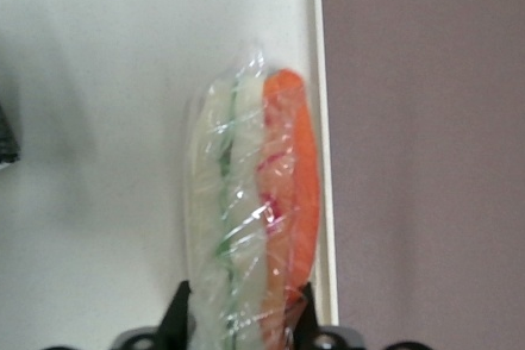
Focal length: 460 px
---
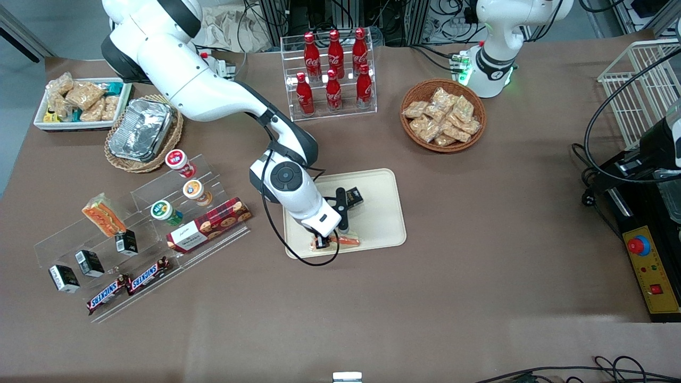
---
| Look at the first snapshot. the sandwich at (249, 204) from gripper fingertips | 36 millimetres |
